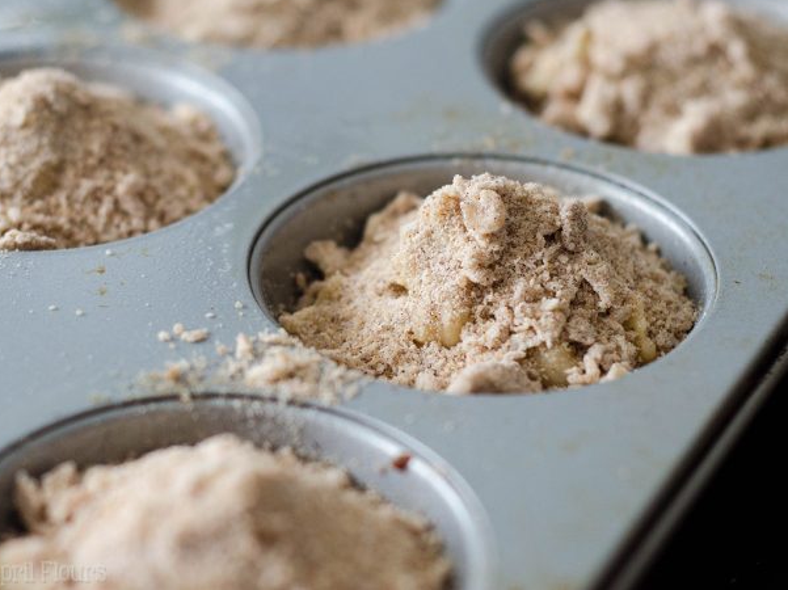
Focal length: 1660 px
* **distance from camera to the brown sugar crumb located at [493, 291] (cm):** 24.6
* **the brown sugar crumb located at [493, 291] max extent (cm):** 5.8
